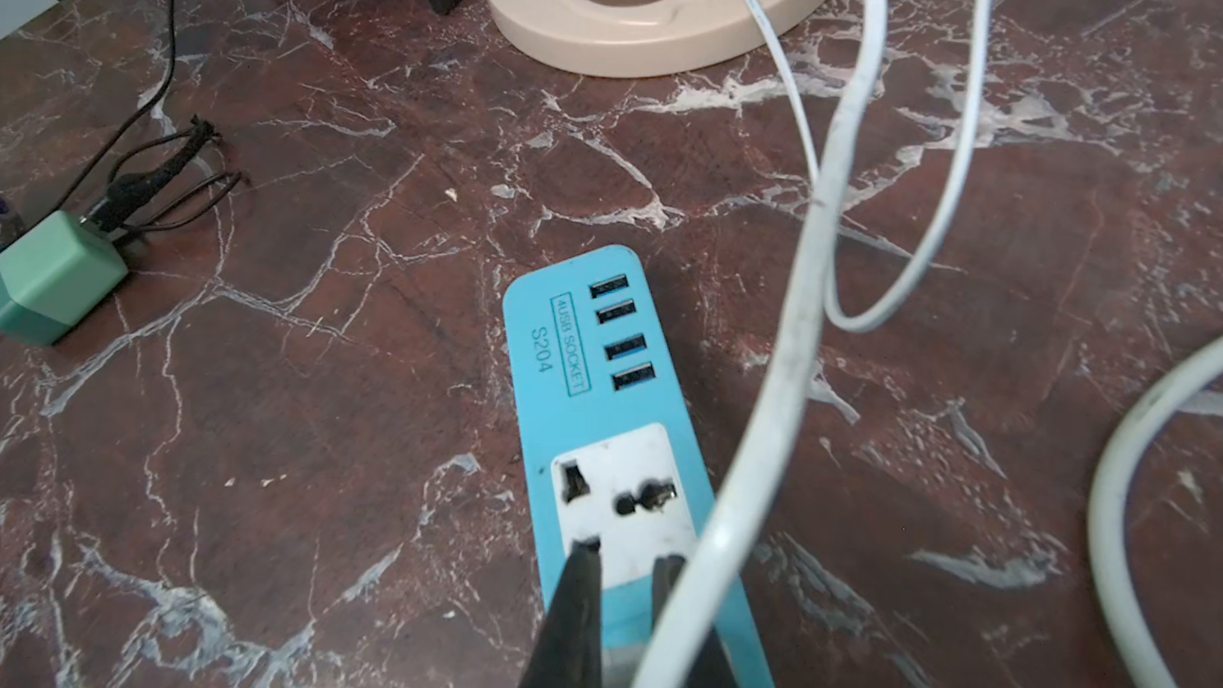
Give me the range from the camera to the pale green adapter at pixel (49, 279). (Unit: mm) 247 mm
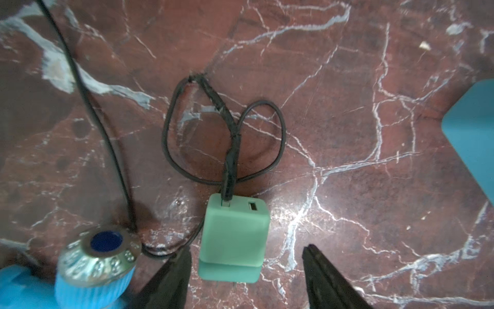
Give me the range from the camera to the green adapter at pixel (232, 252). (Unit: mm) 106 mm
